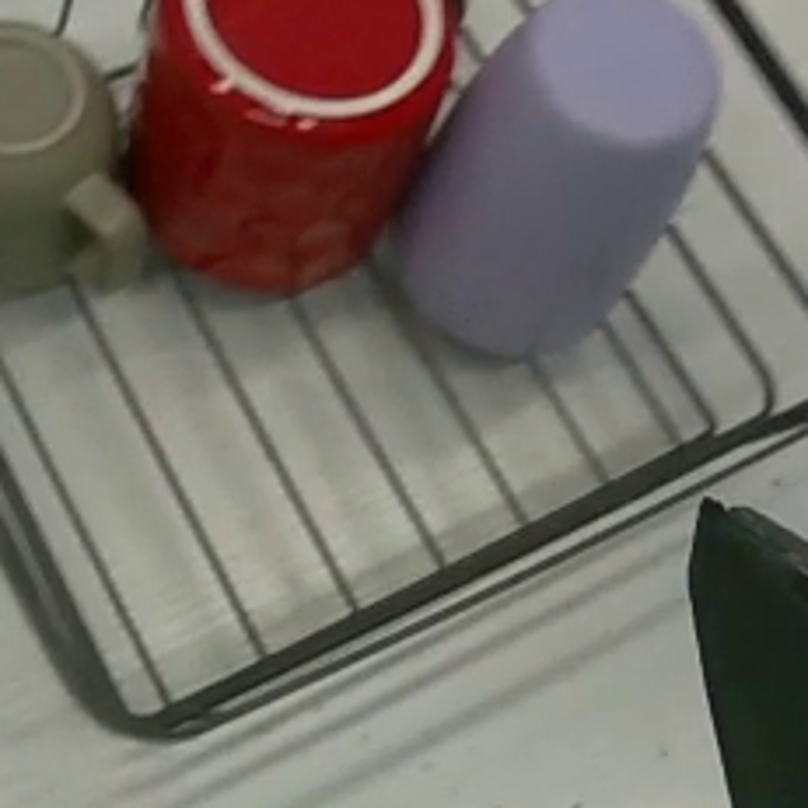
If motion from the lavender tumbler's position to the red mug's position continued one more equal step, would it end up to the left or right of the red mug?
left
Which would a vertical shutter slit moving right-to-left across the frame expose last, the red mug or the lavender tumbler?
the red mug
